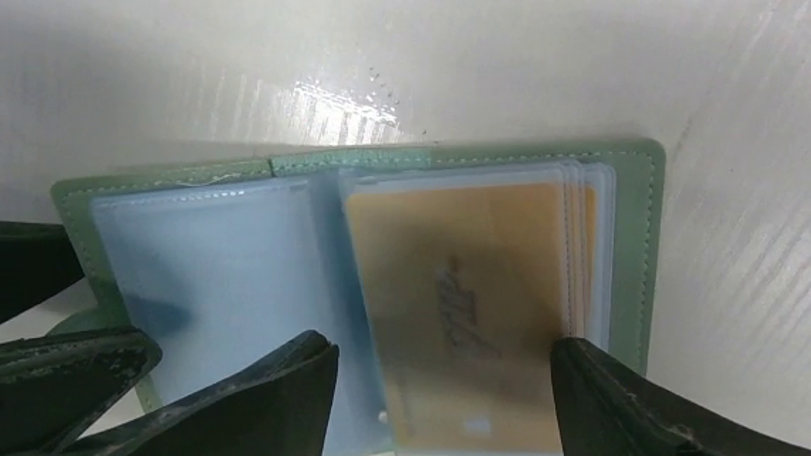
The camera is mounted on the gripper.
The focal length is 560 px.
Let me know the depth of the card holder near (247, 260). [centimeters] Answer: Roughly 15.5 centimeters
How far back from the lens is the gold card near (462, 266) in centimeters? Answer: Roughly 14.3 centimeters
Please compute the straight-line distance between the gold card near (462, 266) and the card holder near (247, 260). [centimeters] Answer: Roughly 6.1 centimeters
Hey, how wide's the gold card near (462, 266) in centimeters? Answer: Roughly 5.3 centimeters
